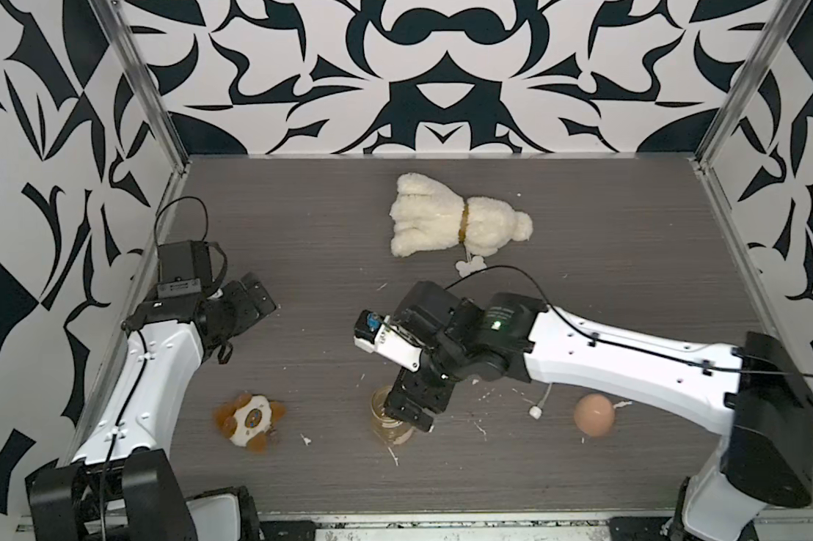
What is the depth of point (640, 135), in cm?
124.2
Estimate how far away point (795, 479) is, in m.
0.438
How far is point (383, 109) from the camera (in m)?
1.186
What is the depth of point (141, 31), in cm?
102.8
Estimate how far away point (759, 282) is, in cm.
109.3
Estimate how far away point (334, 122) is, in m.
1.202
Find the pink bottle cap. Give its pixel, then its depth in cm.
(593, 415), 84.1 cm
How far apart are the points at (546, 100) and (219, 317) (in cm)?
78.2
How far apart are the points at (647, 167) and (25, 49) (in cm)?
117.2
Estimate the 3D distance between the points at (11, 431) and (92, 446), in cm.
45.9
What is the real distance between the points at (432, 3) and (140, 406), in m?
0.795
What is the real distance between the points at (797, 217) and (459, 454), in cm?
72.3
